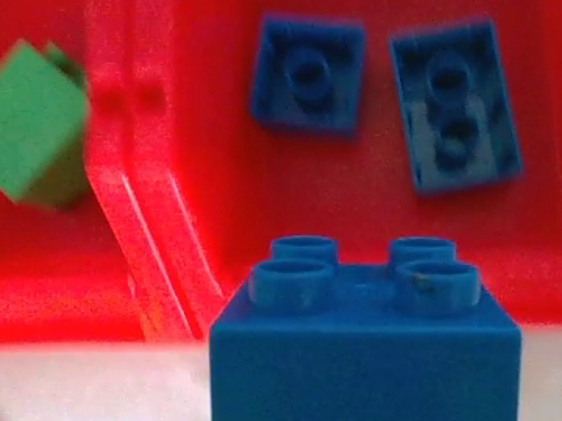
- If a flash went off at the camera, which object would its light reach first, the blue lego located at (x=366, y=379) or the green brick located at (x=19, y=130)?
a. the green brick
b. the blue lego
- b
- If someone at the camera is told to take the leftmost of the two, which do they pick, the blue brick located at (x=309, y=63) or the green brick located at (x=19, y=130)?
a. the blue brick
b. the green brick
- b
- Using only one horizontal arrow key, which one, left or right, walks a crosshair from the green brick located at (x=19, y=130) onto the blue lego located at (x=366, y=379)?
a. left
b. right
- b
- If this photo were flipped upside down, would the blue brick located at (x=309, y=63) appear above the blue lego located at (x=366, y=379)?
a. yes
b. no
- b
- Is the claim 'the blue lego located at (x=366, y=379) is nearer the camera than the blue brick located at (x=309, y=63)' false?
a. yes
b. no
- b
